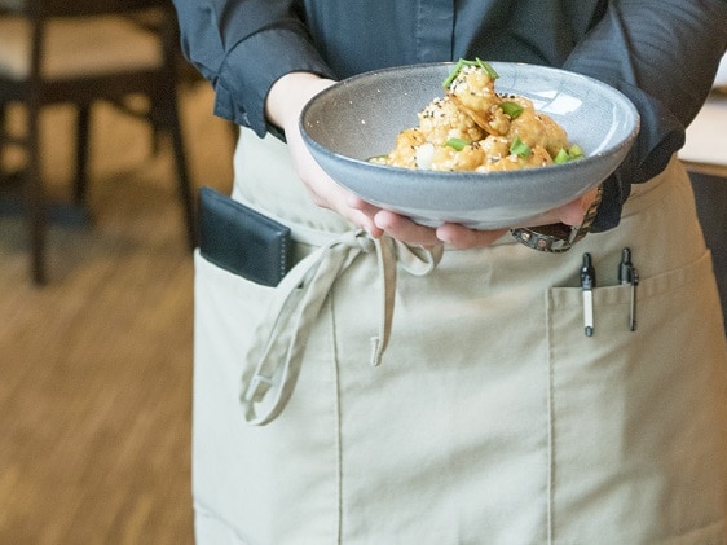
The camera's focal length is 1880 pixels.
The distance between the lens and the apron knot is 150 centimeters.
The range from the camera to the black pen near (587,291) is 148 centimeters.
The pen in apron pocket near (631,281) lies at a distance from the apron knot near (307,308) of about 26 centimeters.
Relative to the camera, the pen in apron pocket near (631,281) sits at a depth of 150 centimeters.
Measured from the camera, the point at (705,18) is 148 centimeters away.
The distance of the black pen near (587,291) from the point at (405,280) is about 15 centimeters.
From the lens, the point at (553,5) is about 150 centimeters away.
Measured in 3D, the distance from the point at (705,18) to the point at (553,5) is 12 centimeters.
